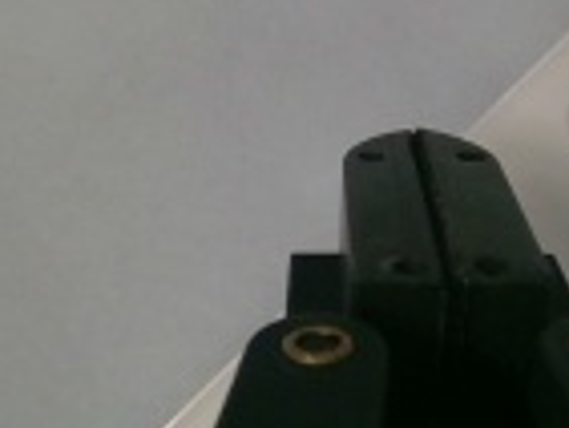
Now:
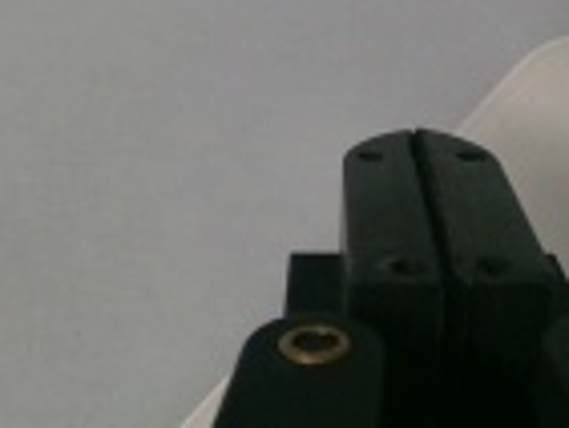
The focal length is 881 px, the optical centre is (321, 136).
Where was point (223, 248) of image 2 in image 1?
[396, 74]
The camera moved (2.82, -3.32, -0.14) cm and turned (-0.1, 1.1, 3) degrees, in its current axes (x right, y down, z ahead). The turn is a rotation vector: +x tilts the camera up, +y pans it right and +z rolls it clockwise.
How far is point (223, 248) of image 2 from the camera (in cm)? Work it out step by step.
In image 1: (396, 74)
Lens distortion: small
Corrected for the turn = (396, 74) rotated by (0.1, -1.1, -3) degrees = (376, 69)
Shift in y = 69 - 248 = -179 px
Pixels from centre = 69 - 136 = -67 px
Depth = (focal length × move down - pixels from centre × move ahead) / shift = (881 × (-3.32) - (-67) × (-0.14)) / (-179) = (-2924.92 - 9.38) / (-179) = -2934.3 / (-179) = 16.4 cm
